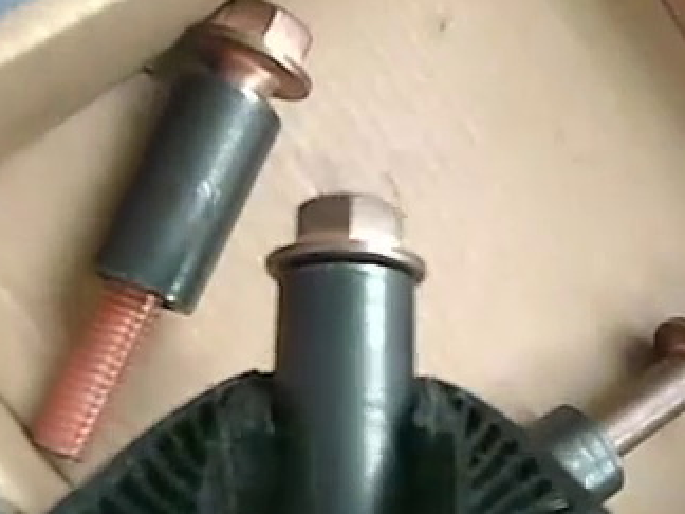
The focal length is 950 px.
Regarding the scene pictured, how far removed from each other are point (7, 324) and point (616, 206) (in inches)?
4.51

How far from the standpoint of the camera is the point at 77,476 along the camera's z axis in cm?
14.8

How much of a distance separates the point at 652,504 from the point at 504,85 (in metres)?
0.086

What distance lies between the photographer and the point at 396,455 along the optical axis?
111 mm

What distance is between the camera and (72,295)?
150mm

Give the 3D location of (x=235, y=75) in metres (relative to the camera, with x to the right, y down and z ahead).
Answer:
(-0.016, -0.028, 0.145)

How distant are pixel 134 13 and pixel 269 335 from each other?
0.064 m

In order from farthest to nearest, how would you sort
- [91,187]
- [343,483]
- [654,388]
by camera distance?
[654,388] → [91,187] → [343,483]

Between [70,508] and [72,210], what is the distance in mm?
67

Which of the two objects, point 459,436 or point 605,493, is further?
point 605,493

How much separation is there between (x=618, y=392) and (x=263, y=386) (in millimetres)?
86

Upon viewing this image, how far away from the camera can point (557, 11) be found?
0.609ft

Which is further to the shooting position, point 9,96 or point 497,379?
point 497,379

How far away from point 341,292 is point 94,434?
0.052 m

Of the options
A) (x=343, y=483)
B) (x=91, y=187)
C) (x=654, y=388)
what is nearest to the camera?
(x=343, y=483)

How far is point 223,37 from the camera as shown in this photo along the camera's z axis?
0.472ft

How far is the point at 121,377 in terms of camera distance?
14.3cm

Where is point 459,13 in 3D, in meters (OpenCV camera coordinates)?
(0.022, -0.046, 0.178)

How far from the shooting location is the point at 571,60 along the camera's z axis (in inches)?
7.33

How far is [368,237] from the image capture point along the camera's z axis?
0.113 meters

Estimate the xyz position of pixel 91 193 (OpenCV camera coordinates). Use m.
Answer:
(-0.040, -0.010, 0.152)

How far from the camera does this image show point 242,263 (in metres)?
0.160

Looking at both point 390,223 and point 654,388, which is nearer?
point 390,223
